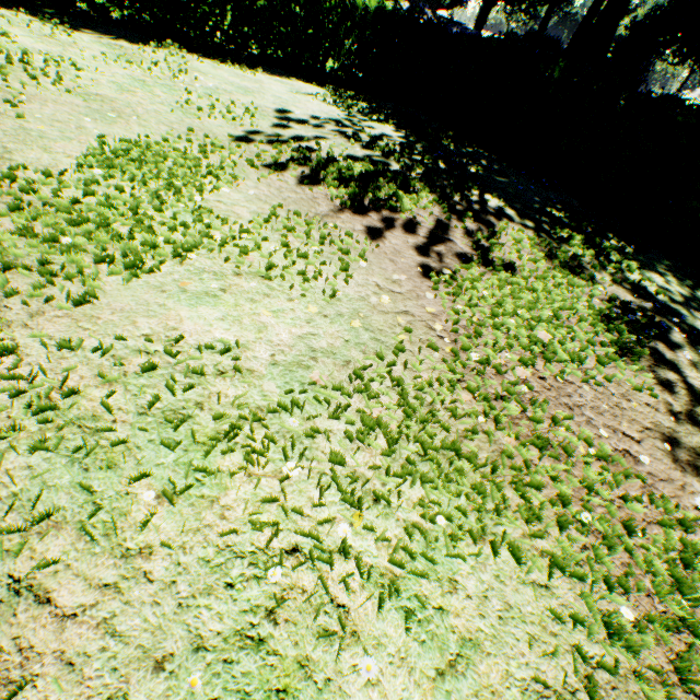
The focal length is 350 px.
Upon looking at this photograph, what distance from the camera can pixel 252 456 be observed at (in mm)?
2055

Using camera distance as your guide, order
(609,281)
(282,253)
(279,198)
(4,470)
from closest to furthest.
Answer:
(4,470) → (282,253) → (279,198) → (609,281)

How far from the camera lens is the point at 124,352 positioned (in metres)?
2.32

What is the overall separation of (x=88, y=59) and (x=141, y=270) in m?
7.96

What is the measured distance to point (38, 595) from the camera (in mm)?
1456

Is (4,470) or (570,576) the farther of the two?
(570,576)

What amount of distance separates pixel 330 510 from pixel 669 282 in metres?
7.10

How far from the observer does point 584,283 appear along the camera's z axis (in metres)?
4.98

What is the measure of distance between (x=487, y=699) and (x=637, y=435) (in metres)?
2.55

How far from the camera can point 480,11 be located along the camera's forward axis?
52125 mm

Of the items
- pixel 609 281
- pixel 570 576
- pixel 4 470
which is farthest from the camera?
pixel 609 281

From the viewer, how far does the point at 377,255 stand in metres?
4.22

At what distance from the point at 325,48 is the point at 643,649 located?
50.2 ft

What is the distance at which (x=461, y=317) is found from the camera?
141 inches

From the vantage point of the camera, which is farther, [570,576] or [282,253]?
[282,253]

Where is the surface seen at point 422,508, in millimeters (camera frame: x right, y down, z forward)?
(426, 926, 2051)

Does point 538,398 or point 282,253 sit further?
point 282,253

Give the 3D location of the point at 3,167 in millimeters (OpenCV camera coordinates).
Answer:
(-3551, -1868, 3590)

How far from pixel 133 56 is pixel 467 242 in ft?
29.5

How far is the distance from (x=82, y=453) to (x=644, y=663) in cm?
314

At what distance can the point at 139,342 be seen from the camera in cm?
241

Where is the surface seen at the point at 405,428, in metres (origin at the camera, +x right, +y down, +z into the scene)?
(0.40, 0.56, 2.51)

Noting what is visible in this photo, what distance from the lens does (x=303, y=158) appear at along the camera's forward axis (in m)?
5.92
